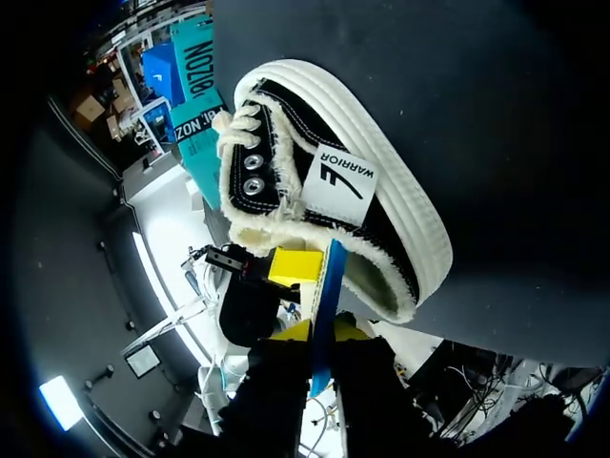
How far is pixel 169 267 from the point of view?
2.802 m

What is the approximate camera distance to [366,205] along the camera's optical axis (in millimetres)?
103

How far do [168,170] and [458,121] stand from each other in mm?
4321

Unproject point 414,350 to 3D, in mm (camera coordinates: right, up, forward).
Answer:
(1190, -1324, 2007)

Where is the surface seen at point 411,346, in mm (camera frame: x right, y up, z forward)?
(1146, -1267, 2023)

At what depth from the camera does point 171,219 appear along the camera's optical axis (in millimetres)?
2898

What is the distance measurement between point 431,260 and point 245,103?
173 mm

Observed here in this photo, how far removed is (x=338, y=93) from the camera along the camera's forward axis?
107 millimetres

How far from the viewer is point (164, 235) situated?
280.7 centimetres

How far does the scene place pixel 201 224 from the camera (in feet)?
10.395

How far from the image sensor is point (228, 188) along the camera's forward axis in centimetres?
9.7

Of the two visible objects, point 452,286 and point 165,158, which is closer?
point 452,286

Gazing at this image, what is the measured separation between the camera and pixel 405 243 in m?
0.106

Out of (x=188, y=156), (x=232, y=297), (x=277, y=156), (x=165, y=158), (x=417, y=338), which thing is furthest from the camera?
(x=165, y=158)

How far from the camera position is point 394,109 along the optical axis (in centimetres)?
9.4

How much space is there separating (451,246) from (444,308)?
0.069 m

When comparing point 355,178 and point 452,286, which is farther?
point 452,286

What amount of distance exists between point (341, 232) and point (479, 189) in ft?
0.261

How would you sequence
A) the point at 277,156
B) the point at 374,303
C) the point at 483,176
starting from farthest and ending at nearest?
the point at 374,303 > the point at 277,156 > the point at 483,176

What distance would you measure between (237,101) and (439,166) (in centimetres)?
18.3

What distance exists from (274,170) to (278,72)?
8.7 centimetres

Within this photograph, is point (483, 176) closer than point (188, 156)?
Yes

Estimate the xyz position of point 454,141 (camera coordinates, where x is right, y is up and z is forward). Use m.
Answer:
(0.070, 0.052, 0.075)
